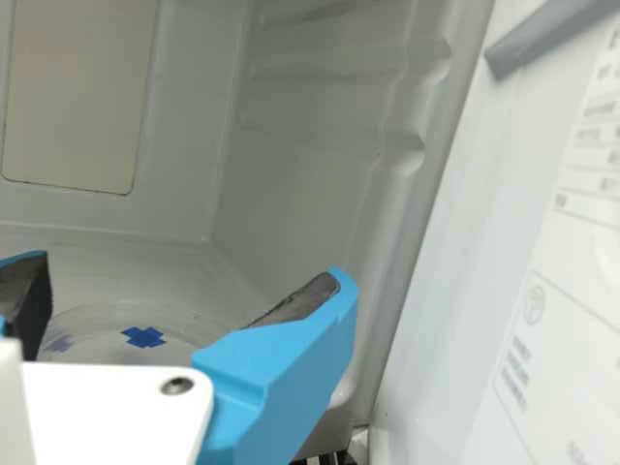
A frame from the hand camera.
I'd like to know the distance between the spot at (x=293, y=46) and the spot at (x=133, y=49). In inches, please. It comes to 5.6 inches.
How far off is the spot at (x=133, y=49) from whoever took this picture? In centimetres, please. Roughly 36.2 centimetres.
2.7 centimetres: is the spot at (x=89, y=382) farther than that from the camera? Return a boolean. True
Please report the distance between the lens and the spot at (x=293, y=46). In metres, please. Maybe 0.326 metres.
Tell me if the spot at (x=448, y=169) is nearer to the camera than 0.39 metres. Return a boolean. True
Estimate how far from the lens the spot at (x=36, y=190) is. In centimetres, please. About 36.0 centimetres from the camera.
